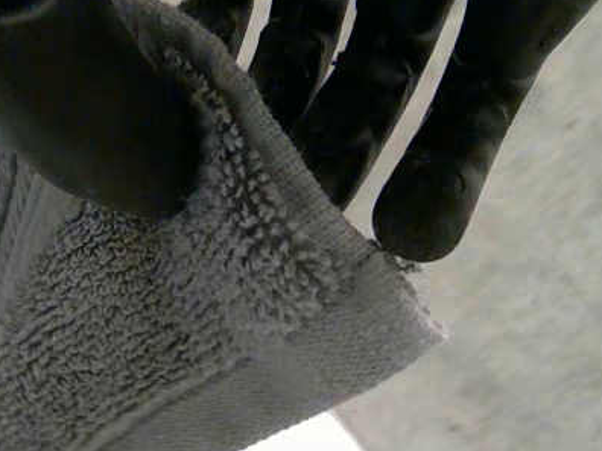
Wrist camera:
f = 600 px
Q1. Could you work out the distance between the surface at (569, 438) and the surface at (546, 70)?
A1. Roughly 367 mm.

Q2. Could you estimate how far the surface at (426, 281) is from the camera?
A2. Roughly 678 mm.

Q3. If you stretched a string from the surface at (502, 272) straight to the surface at (519, 394), how long would it be?
A3. Roughly 129 mm.

Q4. Find the distance between the surface at (468, 243) and the camera.
A4. Roughly 658 mm.

